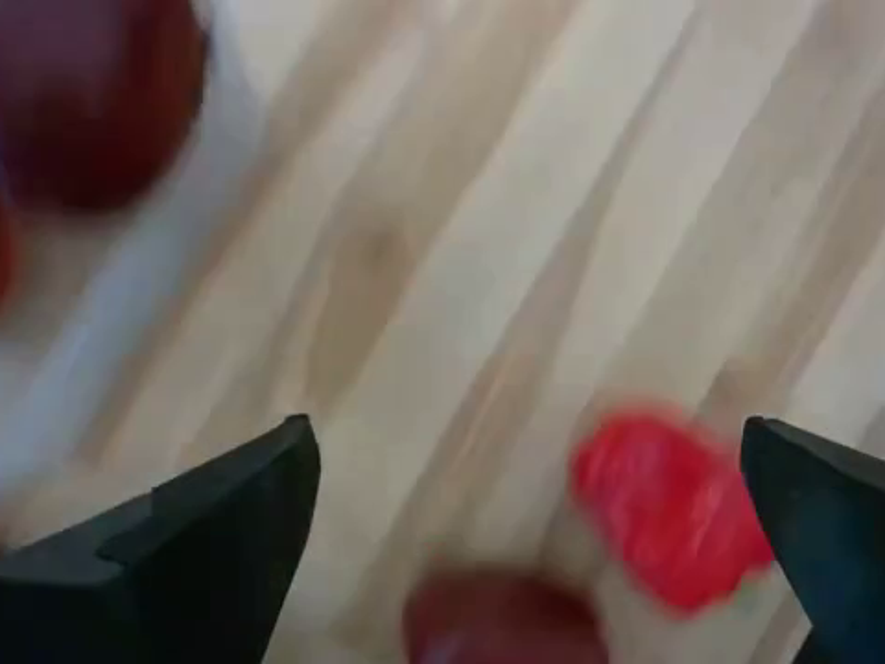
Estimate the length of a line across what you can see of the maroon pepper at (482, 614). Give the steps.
Real size ≈ 7.9 cm
Edge pixels: (402, 614), (596, 614)
Size in pixels = 596 − 402 = 194 px
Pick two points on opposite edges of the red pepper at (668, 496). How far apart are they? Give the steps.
Real size ≈ 7.3 cm
Edge pixels: (607, 414), (736, 587)
Size in pixels = √((736 − 607)² + (587 − 414)²) = 216 px
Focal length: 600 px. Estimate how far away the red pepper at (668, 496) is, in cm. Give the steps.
Depth = focal length × real size / size in pixels = 600 × 7.3 / 216 = 20.3 cm
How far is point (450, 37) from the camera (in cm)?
25.0
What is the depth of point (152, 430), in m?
0.245
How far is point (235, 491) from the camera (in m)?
0.076
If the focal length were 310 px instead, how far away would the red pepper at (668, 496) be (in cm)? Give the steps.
Depth = focal length × real size / size in pixels = 310 × 7.3 / 216 = 10.5 cm
